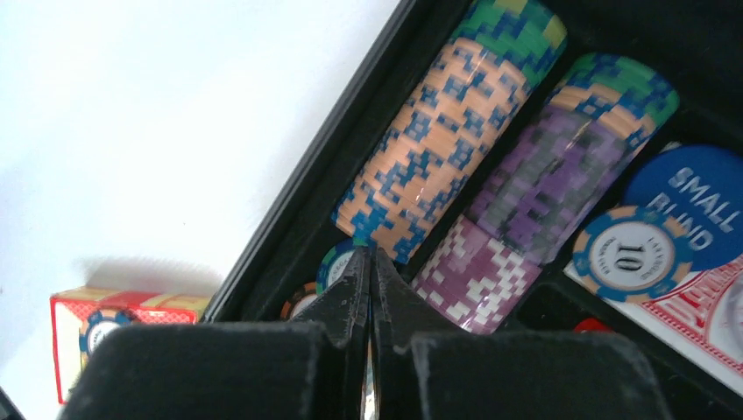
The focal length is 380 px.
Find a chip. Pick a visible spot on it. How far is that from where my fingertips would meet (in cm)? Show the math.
Where the fingertips would meet: at (370, 253), depth: about 14.9 cm
Chip: at (633, 254), depth: about 14.5 cm
Ahead = object depth - fingertip depth = 14.5 - 14.9 = -0.4 cm
Right of the fingertips: about 10.2 cm
Down from the fingertips: about 0.0 cm
Total distance = sqrt(ahead^2 + right^2 + down^2) = sqrt((-0.4)^2 + 10.2^2 + 0.0^2) = 10.2 cm
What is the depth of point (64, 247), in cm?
22.9
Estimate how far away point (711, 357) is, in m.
0.15
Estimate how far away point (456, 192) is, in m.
0.15
